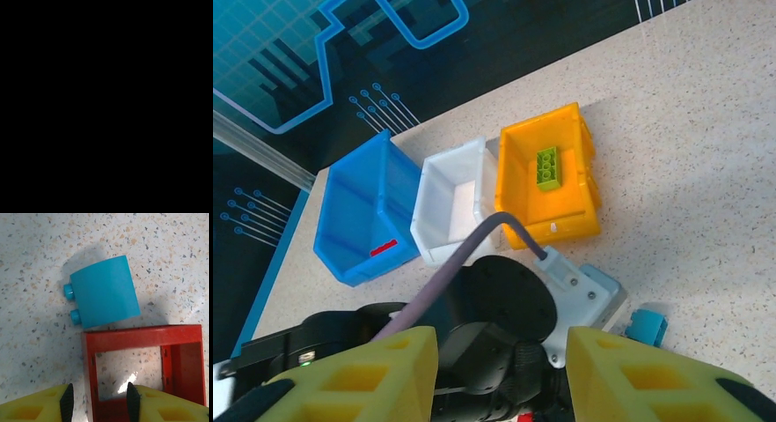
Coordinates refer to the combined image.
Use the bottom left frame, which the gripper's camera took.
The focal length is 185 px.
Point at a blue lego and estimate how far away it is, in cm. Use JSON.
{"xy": [103, 298], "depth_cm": 9.5}
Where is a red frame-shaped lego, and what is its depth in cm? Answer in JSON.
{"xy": [140, 336], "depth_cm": 9.3}
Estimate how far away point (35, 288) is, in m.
0.11
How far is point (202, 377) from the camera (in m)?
0.10
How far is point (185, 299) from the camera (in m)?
0.13
